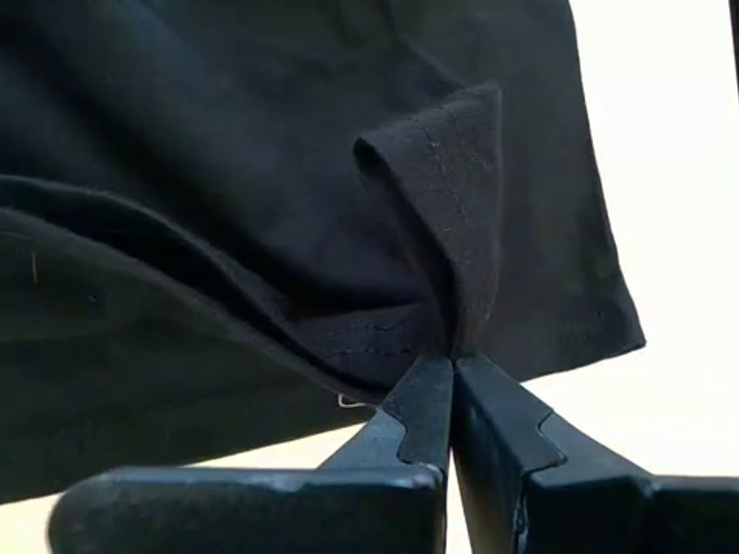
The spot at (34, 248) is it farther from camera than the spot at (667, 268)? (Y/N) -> N.
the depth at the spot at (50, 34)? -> Roughly 0.136 meters.
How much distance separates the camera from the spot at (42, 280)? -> 0.133 meters.
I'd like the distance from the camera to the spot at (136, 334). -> Roughly 0.142 meters.
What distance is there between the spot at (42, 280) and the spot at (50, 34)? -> ~0.066 meters
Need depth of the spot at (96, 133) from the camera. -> Around 0.139 meters.
